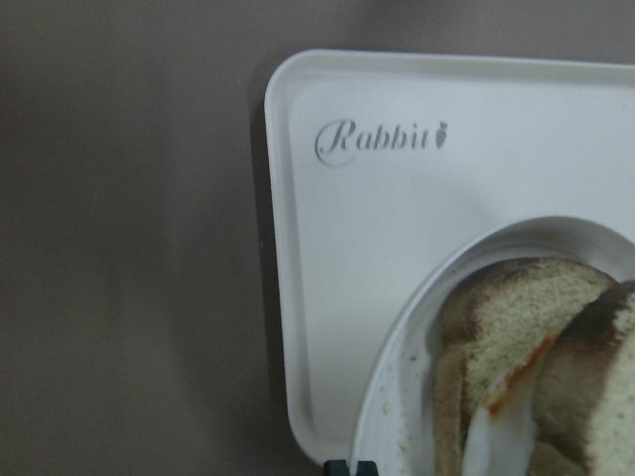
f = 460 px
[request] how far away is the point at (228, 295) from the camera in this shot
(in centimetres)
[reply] Approximately 24.3 cm.
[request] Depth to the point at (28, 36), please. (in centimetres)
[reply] Approximately 23.2 cm.
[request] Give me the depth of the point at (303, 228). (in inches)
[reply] Approximately 10.1 in.
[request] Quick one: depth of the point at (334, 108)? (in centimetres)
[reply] Approximately 27.1 cm.
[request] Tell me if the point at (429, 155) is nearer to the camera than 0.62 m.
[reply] Yes.
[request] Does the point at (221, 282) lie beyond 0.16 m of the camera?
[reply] Yes.
